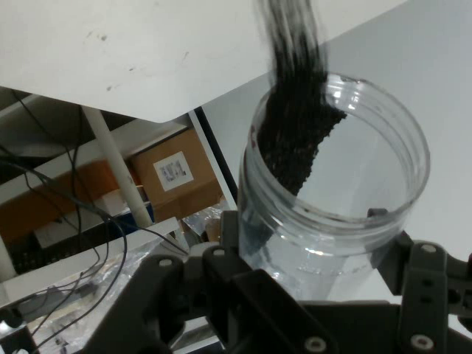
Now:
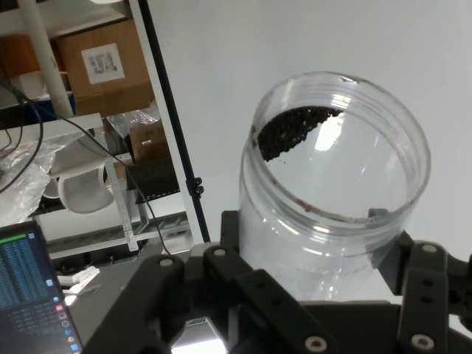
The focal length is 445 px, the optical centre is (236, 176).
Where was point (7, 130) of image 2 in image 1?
[94, 248]
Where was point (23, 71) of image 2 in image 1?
[105, 191]
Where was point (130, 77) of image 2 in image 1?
[198, 178]
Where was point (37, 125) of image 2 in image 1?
[121, 239]
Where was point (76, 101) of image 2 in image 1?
[153, 209]
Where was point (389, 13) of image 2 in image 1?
[436, 70]
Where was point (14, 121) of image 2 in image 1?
[100, 238]
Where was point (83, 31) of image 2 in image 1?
[152, 146]
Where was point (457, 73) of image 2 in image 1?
out of view
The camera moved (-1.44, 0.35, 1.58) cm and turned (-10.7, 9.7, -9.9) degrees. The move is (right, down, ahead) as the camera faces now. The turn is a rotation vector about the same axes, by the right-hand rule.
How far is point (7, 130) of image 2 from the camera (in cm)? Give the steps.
Match in image 1: (94, 248)
Lens distortion: small
Corrected for the turn = (94, 248) rotated by (10.7, -9.7, 9.9) degrees = (3, 133)
Shift in x = 3 − 7 = -4 px, too small to triangulate
Estimated depth ≈ 80.0 cm
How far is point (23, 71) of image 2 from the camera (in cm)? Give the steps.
Match in image 1: (105, 191)
Lens distortion: small
Corrected for the turn = (105, 191) rotated by (10.7, -9.7, 9.9) degrees = (22, 74)
Shift in y = 74 − 71 = 3 px, too small to triangulate
Estimated depth ≈ 113.8 cm
